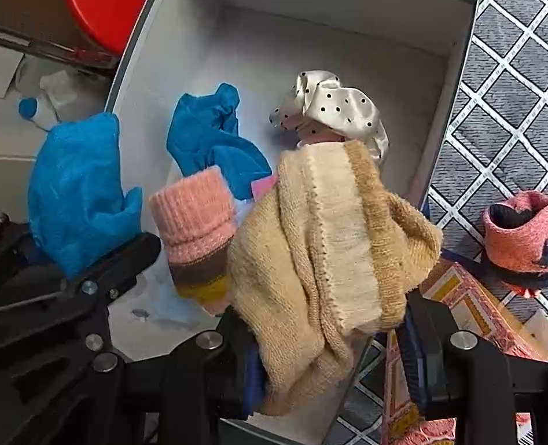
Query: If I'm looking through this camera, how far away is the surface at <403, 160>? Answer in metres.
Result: around 0.245 m
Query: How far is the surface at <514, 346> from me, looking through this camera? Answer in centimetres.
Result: around 10.6 cm
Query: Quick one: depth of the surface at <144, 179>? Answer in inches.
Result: around 11.0 in
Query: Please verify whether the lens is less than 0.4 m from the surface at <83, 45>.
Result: no
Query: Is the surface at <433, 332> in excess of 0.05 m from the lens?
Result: yes
